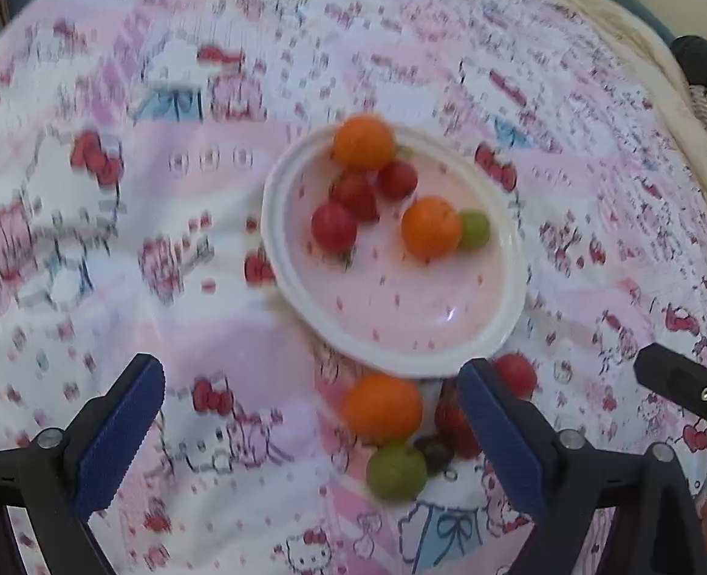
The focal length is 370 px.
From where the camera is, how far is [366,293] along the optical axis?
9.75 inches

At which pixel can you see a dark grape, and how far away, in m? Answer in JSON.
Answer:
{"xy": [435, 453], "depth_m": 0.200}

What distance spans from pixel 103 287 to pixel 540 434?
8.62 inches

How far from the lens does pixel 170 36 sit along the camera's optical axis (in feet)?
0.850

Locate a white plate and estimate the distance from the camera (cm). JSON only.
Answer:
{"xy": [429, 316], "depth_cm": 25.6}

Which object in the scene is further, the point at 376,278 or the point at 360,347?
the point at 376,278

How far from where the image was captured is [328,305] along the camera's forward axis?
0.228 m

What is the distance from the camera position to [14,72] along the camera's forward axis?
0.167 metres

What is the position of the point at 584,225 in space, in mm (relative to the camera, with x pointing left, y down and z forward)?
(-237, -57, 325)

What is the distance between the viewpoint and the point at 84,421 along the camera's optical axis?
6.6 cm

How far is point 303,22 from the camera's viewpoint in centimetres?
33.0

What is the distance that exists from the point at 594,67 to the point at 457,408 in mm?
752

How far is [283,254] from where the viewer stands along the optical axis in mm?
218

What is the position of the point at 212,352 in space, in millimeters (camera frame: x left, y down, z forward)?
(73, 35, 185)

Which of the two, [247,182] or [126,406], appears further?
[247,182]

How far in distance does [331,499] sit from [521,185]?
29.7 cm

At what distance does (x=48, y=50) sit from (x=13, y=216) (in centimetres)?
16.3

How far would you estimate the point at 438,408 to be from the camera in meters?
0.215

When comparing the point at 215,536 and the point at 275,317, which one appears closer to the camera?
the point at 215,536

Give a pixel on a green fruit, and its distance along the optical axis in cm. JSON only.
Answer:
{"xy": [396, 471], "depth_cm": 17.3}

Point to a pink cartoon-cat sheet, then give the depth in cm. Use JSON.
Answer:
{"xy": [65, 231], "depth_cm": 17.7}
